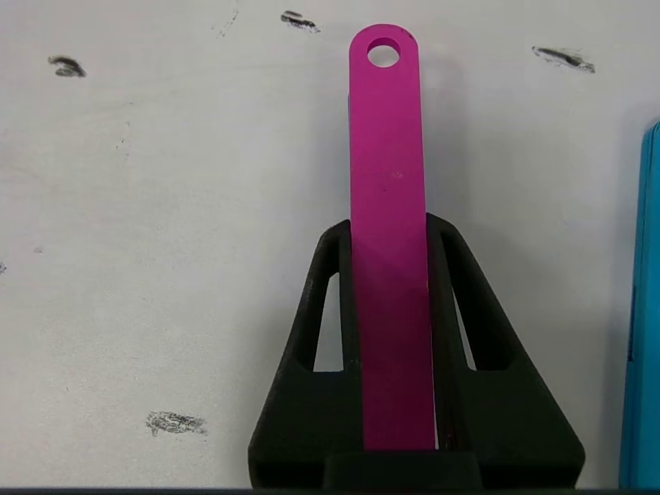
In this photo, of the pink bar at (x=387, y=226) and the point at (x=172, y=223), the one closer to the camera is the pink bar at (x=387, y=226).
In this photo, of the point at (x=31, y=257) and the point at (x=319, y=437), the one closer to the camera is the point at (x=319, y=437).
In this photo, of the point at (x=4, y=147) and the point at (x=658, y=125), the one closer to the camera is the point at (x=658, y=125).
